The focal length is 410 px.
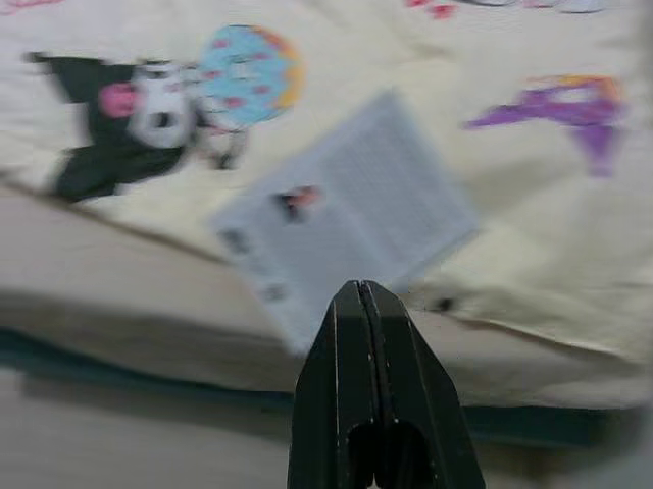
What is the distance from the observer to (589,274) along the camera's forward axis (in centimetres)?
35.1

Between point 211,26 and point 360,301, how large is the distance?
507 millimetres

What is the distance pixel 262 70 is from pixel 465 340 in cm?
35.1

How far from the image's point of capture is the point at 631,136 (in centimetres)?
37.7

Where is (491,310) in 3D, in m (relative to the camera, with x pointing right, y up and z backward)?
(0.142, -0.057, -0.366)

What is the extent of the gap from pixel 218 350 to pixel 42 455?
612 millimetres

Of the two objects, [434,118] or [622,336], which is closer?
[622,336]

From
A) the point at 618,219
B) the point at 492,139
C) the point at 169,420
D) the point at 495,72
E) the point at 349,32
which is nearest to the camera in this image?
the point at 618,219

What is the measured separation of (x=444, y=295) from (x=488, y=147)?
5.66 inches

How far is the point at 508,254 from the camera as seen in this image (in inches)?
14.34

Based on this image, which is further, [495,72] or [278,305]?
[495,72]

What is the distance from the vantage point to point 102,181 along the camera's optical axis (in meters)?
0.423

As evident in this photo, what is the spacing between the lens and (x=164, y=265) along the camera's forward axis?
41.2 cm

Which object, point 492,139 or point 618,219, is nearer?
point 618,219

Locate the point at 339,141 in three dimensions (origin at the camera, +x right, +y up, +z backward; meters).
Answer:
(0.011, 0.091, -0.371)

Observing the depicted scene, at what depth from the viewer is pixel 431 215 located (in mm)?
374

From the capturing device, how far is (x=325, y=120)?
433mm

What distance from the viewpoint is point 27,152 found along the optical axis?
16.92 inches

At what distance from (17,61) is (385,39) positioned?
40.8 cm

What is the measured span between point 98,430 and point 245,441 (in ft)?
0.909

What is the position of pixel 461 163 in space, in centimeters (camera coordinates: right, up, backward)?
(12.4, 7.4, -38.7)

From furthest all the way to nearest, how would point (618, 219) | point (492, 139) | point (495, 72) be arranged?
point (495, 72) > point (492, 139) > point (618, 219)

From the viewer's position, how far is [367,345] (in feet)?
0.258
